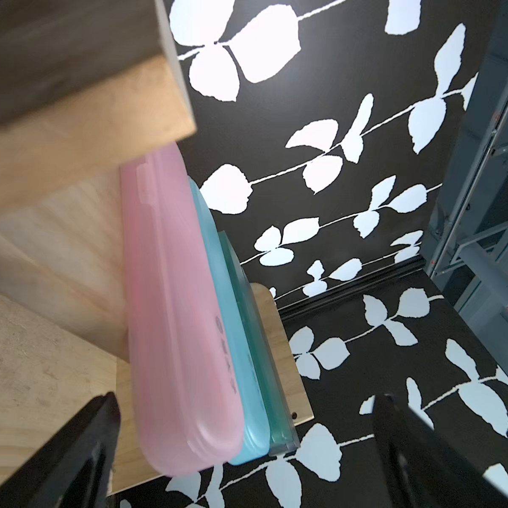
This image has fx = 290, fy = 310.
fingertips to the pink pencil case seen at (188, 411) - 2.0 cm
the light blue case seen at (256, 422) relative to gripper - 0.4 cm right, 8.2 cm down, 4.9 cm forward
